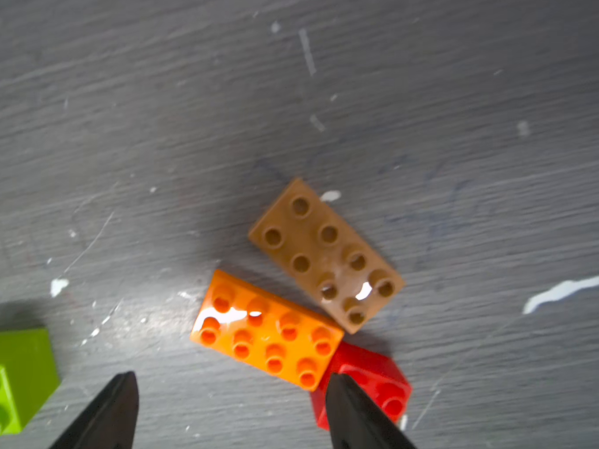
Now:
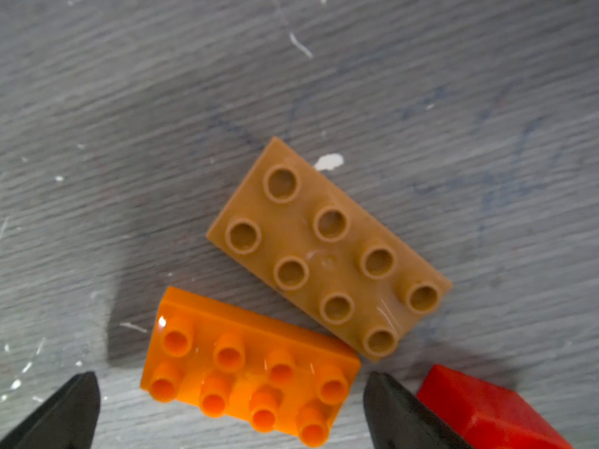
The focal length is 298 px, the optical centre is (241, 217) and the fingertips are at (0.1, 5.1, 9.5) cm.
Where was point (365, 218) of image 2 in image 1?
[351, 234]
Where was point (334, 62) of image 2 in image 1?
[337, 135]
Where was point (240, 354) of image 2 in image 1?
[262, 318]
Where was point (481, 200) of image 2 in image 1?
[428, 230]
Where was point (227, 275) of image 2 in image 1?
[257, 265]
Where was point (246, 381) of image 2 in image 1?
[265, 338]
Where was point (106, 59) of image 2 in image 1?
[195, 119]
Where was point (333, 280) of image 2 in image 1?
[328, 272]
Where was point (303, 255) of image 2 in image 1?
[310, 253]
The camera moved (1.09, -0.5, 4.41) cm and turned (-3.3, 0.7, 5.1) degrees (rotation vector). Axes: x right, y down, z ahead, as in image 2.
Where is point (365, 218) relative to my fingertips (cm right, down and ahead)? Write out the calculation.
Same point in image 1: (351, 234)
Lens distortion: small
Corrected for the turn = (351, 234) rotated by (3.3, -0.7, -5.1) degrees = (347, 207)
Disparity in x = 347 - 365 = -18 px
Pixels from centre = 347 - 241 = 106 px
Depth = (focal length * move right - pixels from centre * move ahead) / disparity = (298 * 1.09 - 106 * 4.41) / (-18) = (324.82 - 467.46) / (-18) = -142.64 / (-18) = 7.9 cm
Right of the camera = (x - centre x) * depth / focal length = (365 - 241) * 7.9 / 298 = 3.3 cm
Down from the camera = (y - centre y) * depth / focal length = (218 - 217) * 7.9 / 298 = 0.0 cm
From the fingertips = (right, down, depth) - fingertips = (3.3, 0.0, 7.9) - (0.1, 5.1, 9.5) = (3.2, -5.1, -1.6) cm
Would the fingertips close on that exact spot? no
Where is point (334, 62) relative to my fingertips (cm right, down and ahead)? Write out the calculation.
Same point in image 1: (337, 135)
Lens distortion: small
Corrected for the turn = (337, 135) rotated by (3.3, -0.7, -5.1) degrees = (326, 108)
Disparity in y = 108 - 62 = 46 px
Pixels from centre = 108 - 217 = -109 px
Depth = (focal length * move down - pixels from centre * move ahead) / disparity = (298 * (-0.5) - (-109) * 4.41) / 46 = (-149 - (-480.69)) / 46 = 331.69 / 46 = 7.2 cm
Right of the camera: about 2.3 cm
Down from the camera: about -3.5 cm
From the fingertips = (right, down, depth) - fingertips = (2.3, -3.5, 7.2) - (0.1, 5.1, 9.5) = (2.2, -8.6, -2.3) cm
Would the fingertips close on that exact spot? no
